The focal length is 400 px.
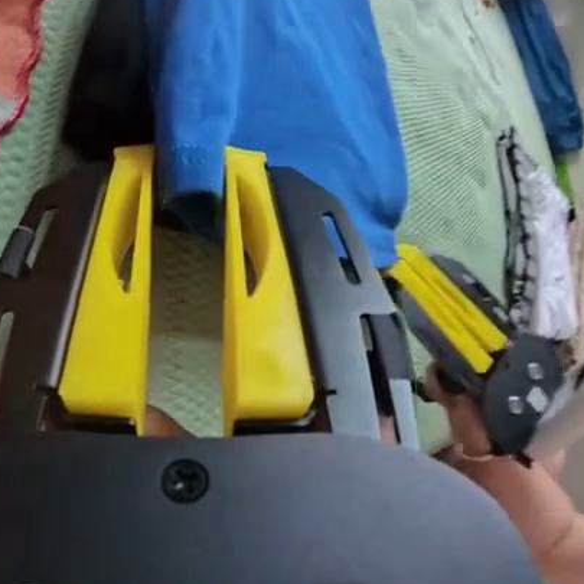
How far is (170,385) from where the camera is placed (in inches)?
10.31

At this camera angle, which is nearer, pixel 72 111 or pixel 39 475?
pixel 39 475

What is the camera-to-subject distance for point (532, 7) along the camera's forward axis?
1725 mm

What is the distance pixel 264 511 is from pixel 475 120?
3.096 ft

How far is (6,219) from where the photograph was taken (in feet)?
0.569

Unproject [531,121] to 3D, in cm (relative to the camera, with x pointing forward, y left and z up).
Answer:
(152.0, -107.2, 63.7)

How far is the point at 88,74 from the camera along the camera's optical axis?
19.0 centimetres

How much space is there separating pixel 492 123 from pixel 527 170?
15.0cm

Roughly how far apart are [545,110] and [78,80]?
2295 millimetres

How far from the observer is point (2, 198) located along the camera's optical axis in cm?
17.1

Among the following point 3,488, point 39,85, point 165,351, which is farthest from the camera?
point 165,351

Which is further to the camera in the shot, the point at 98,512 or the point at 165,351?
the point at 165,351

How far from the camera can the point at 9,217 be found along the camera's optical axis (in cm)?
17.5

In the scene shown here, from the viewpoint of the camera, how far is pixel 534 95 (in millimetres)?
1797

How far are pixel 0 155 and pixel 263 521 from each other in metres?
0.217

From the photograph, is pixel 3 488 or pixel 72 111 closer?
pixel 3 488

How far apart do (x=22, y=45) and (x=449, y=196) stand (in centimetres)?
61.7

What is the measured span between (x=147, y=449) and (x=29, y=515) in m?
0.020

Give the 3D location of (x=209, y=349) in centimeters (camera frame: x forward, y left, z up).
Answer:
(28.7, 5.6, -4.2)

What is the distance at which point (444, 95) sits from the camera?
676mm

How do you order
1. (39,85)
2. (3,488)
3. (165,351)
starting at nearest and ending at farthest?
(3,488), (39,85), (165,351)

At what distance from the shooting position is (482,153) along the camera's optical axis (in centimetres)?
81.7

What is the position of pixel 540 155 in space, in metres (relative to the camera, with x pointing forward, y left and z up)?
(1.503, -1.067, 0.484)
